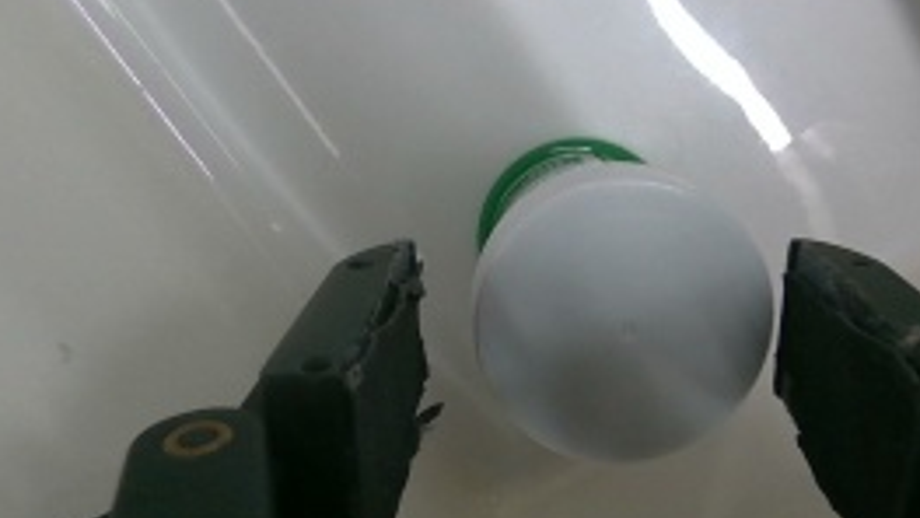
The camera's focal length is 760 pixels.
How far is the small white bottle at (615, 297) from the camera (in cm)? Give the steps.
True size ≈ 3.4 cm
Edge pixels: (532, 432), (685, 185)
Size in the image = √((685 − 532)² + (432 − 185)²) = 291 px
Distance from the camera = focal length × true size ÷ size in the image = 760 × 3.4 ÷ 291 = 8.9 cm
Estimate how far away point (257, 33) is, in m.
0.141
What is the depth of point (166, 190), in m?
0.148
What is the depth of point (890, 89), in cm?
15.2
